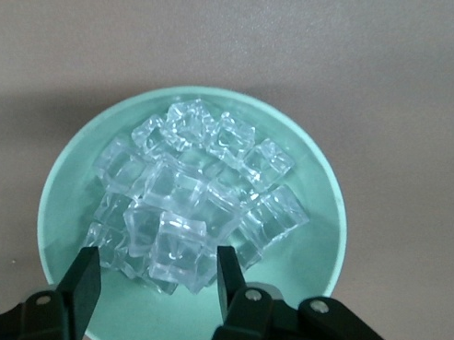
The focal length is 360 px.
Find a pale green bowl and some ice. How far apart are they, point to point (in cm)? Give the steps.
Pale green bowl: at (140, 321), depth ≈ 18.0 cm
Ice: at (265, 164), depth ≈ 17.2 cm
Difference in the image plane ≈ 10.1 cm
Depth difference = 18.0 − 17.2 = 0.8 cm
Total distance = √(difference in the image plane² + depth difference²) = √(10.1² + 0.8²) = 10.1 cm
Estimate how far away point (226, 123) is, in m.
0.160
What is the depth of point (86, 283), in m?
0.137
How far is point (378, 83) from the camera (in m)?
0.193
